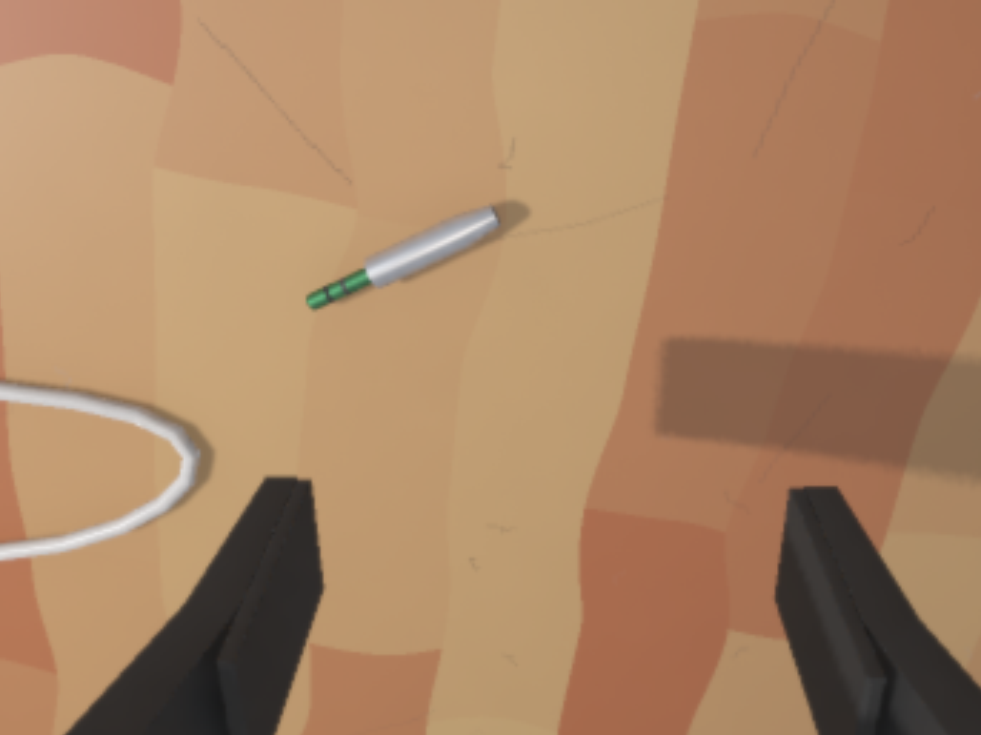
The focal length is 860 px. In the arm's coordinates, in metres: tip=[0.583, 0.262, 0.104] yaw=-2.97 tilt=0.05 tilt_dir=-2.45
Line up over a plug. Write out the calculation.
Plug: at (410, 255)
Going straight down, the gripper lands at: (538, 361)
Error right in the picture ≈ -0.024 m
Error up in the picture ≈ 0.025 m
Picture right, in the arm's axes = (cos(yaw), sin(yaw)) = (cos(-2.97), sin(-2.97)) = (-0.985, -0.171)
Picture up, in the arm's axes = (-sin(yaw), cos(yaw)) = (0.171, -0.985)
Move = error right × picture right + error up × picture up = -0.024 × (-0.985, -0.171) + 0.025 × (0.171, -0.985) = (0.028, -0.021) m
Target = tip + move = (0.583, 0.262) + (0.028, -0.021) = (0.611, 0.241) m
Length of the move = √(0.028² + (-0.021)²) = 0.035 m
Lined up to begin with (within 0.02 m)? 0.035 ≥ 0.02, so no
